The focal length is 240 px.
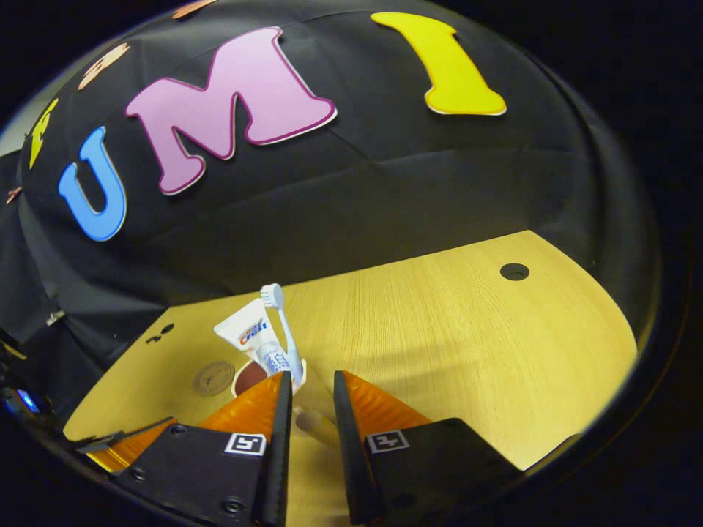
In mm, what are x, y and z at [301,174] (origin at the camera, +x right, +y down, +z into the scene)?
(-77, -167, 356)

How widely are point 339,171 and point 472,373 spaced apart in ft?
1.207

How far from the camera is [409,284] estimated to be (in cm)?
40.1

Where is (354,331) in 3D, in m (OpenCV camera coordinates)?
(0.007, 0.113, 0.333)

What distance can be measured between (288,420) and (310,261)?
0.410 metres

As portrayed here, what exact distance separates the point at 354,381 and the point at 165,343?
57.8 cm

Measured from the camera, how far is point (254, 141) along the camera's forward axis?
0.310 metres

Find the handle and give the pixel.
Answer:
(314, 422)

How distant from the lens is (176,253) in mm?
448

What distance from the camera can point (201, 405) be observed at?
0.238 metres

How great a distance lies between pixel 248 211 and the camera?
394 millimetres

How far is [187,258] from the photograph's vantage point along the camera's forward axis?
1.507ft

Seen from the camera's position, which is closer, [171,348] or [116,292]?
[171,348]

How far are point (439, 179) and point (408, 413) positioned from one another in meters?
0.387

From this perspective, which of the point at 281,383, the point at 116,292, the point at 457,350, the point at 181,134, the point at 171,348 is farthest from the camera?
the point at 116,292

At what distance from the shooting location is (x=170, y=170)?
315 millimetres

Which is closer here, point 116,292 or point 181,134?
point 181,134

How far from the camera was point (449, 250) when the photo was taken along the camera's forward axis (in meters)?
0.460
